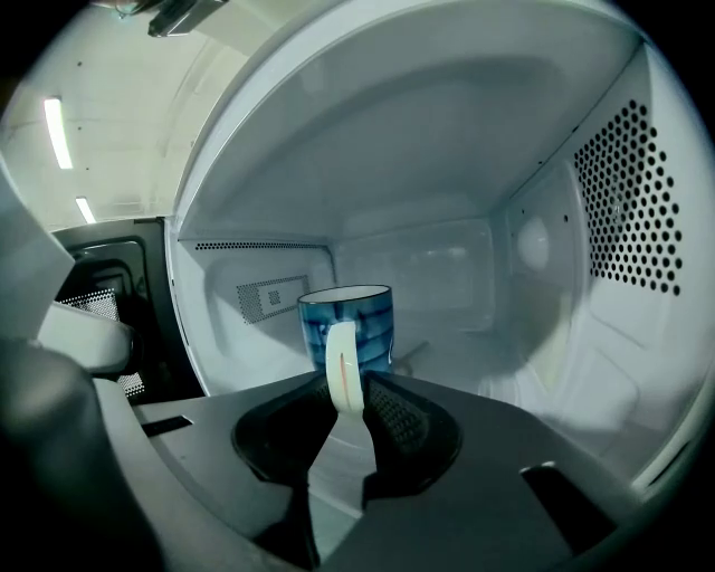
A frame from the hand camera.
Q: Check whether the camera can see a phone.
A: no
Q: Point to a handle, then give the depth in centimetres.
A: (344, 361), 9.8cm
